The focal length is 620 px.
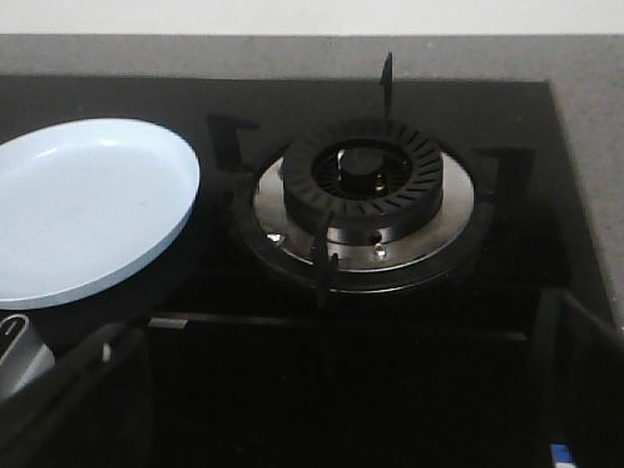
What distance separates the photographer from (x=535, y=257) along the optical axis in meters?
0.377

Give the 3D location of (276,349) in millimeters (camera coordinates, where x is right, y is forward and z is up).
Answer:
(-19, 345, -63)

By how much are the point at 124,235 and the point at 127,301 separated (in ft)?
0.186

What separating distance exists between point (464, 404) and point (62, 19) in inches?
23.61

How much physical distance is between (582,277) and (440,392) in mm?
117

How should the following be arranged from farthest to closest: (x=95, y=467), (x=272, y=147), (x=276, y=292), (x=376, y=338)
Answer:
(x=272, y=147) > (x=276, y=292) > (x=376, y=338) > (x=95, y=467)

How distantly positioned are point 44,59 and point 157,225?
1.091 ft

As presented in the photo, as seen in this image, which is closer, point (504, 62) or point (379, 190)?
point (379, 190)

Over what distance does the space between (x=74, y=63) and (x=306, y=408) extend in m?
0.475

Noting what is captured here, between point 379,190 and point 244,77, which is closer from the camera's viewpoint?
point 379,190

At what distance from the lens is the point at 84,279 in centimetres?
38.8

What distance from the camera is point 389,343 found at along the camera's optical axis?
0.341m

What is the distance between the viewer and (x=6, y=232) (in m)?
0.427

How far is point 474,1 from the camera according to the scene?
598mm

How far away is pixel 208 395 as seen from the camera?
0.329m

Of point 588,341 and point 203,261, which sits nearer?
point 588,341

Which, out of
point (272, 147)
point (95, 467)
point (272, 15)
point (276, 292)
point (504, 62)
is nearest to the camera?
point (95, 467)

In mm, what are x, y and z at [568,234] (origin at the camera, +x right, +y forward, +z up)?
(163, 389, 0)

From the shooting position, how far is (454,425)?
304mm

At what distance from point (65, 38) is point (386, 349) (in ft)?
1.765

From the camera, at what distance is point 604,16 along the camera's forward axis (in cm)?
59.1

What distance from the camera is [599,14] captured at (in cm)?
58.9

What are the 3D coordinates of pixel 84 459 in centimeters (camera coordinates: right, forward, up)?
(-3.3, 9.5, -3.3)
